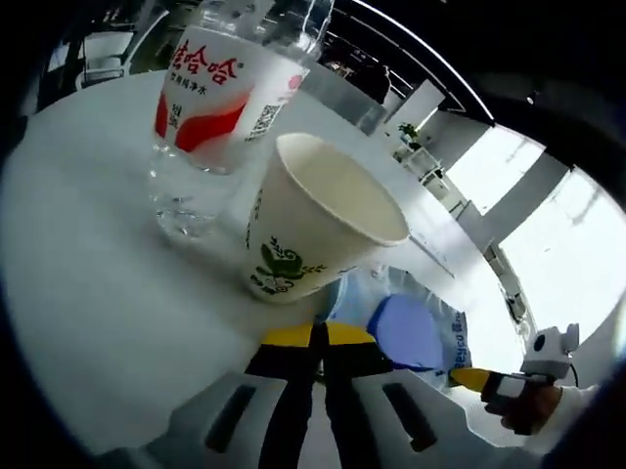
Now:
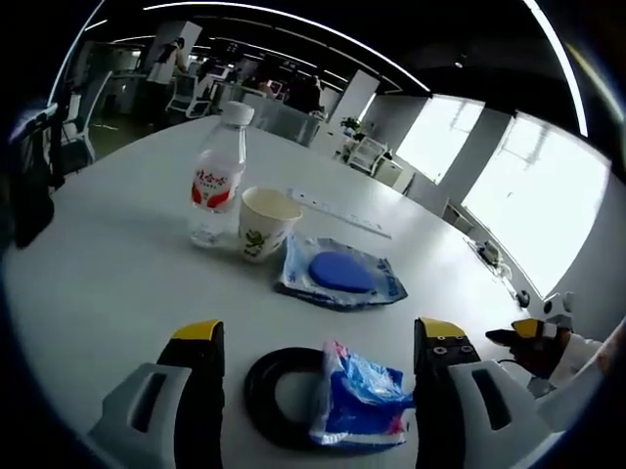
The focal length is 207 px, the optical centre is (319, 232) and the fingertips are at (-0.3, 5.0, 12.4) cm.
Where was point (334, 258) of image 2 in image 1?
[406, 308]
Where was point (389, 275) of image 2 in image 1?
[462, 344]
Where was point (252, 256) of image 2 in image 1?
[266, 291]
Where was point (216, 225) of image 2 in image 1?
[206, 201]
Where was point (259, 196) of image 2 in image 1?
[318, 163]
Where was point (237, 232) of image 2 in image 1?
[244, 231]
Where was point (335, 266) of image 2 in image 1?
[406, 325]
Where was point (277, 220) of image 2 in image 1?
[361, 238]
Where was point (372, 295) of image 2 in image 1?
[436, 377]
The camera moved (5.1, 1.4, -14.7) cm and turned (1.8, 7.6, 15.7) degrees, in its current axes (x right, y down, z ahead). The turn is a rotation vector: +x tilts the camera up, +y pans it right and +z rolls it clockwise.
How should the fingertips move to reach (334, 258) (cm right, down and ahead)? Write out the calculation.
Match in image 1: (406, 308)
Lens distortion: too large to triangulate
Depth ≈ 32.6 cm
Right of the camera = (x − centre x) × depth / focal length = (334 − 319) × 32.6 / 207 = 2.4 cm
Down from the camera = (y − centre y) × depth / focal length = (258 − 232) × 32.6 / 207 = 4.1 cm
Offset = (right, down, depth) − fingertips = (2.4, 4.1, 32.6) − (-0.3, 5.0, 12.4) = (2.7, -0.9, 20.2) cm
Would closing now pinch that exact spot? no
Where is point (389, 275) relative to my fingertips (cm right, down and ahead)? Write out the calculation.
Match in image 1: (462, 344)
Lens distortion: too large to triangulate
Depth ≈ 34.4 cm
Right of the camera ≈ 12.4 cm
Down from the camera ≈ 7.5 cm
Offset = (right, down, depth) − fingertips = (12.4, 7.5, 34.4) − (-0.3, 5.0, 12.4) = (12.7, 2.5, 22.0) cm
Would closing now pinch that exact spot? no
